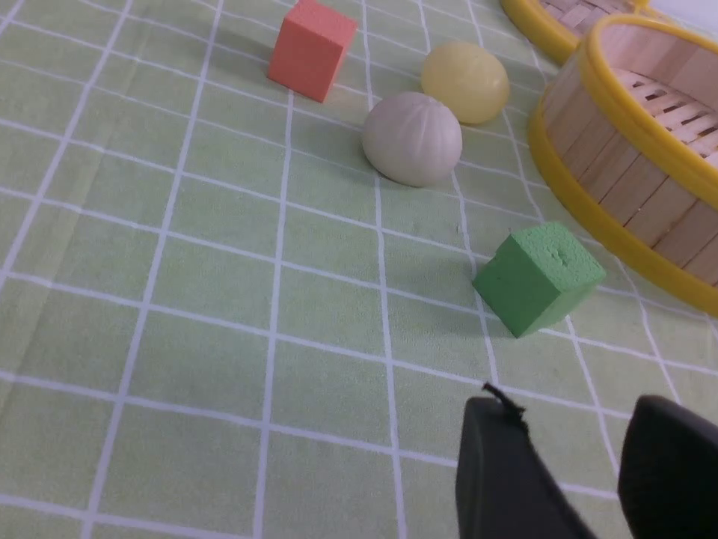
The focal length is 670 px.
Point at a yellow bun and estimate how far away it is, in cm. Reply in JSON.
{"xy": [462, 72], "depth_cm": 38.7}
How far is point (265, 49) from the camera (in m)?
0.392
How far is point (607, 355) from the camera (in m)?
0.310
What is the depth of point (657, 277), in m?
0.362
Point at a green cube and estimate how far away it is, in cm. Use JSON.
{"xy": [541, 274], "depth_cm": 28.0}
